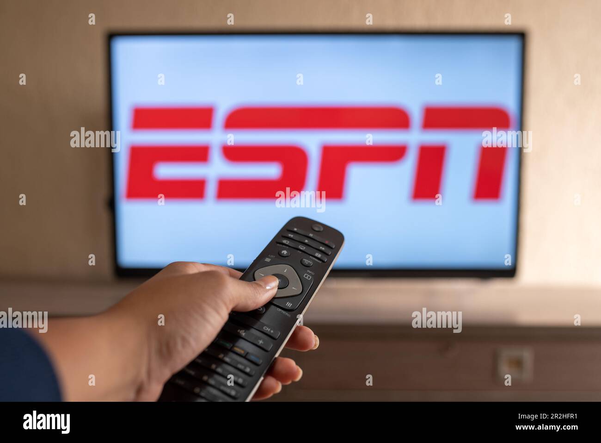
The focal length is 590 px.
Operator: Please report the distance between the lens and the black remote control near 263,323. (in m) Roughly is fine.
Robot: 0.44
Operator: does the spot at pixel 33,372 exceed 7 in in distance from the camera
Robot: Yes.
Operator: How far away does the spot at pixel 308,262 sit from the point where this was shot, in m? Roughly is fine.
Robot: 0.48
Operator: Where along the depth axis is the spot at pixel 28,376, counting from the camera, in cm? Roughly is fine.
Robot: 34
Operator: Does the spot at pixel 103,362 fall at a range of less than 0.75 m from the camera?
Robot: Yes.
